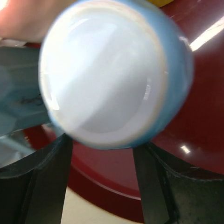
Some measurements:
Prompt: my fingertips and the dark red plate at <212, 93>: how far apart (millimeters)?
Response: ~95 millimeters

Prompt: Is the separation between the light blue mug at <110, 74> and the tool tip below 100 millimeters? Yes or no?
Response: Yes

